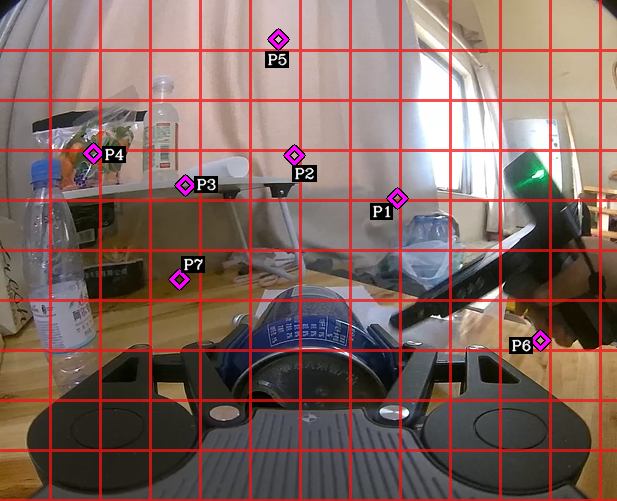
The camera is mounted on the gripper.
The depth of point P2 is 0.796 metres.
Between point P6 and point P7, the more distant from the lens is point P7.
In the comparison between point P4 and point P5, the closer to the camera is point P4.
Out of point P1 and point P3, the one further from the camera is point P1.
